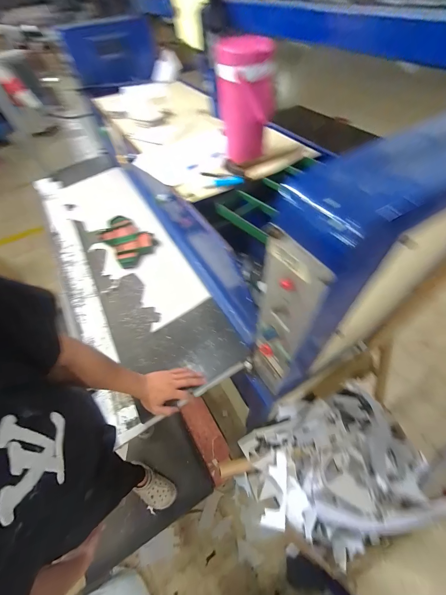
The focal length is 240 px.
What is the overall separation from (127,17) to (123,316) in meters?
1.692

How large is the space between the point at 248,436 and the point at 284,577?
809 mm

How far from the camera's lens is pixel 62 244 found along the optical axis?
1134mm

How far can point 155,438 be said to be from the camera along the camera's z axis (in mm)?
1377

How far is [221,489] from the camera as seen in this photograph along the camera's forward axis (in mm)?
1357

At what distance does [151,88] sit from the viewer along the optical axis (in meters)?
1.254

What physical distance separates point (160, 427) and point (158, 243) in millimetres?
1064

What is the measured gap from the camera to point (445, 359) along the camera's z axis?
1823mm

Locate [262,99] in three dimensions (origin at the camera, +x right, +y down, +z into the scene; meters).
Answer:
(0.097, -0.490, 0.595)

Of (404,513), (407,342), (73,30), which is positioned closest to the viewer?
(404,513)

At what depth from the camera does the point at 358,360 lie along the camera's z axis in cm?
94.5

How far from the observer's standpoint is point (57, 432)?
323 mm

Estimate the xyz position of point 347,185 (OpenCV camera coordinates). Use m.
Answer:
(0.129, -0.117, 0.250)

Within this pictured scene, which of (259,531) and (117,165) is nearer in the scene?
(259,531)

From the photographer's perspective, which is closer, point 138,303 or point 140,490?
point 138,303

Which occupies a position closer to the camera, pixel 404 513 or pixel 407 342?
pixel 404 513

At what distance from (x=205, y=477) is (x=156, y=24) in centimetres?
243.4

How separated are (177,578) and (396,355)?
2035 millimetres

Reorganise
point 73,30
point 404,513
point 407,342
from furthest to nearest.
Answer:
point 407,342, point 73,30, point 404,513

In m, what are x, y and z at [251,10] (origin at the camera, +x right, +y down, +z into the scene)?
(0.086, -0.868, 0.727)

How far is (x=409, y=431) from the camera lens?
159.0 centimetres

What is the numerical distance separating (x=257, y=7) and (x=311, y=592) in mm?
2224

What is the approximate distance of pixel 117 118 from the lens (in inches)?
41.06
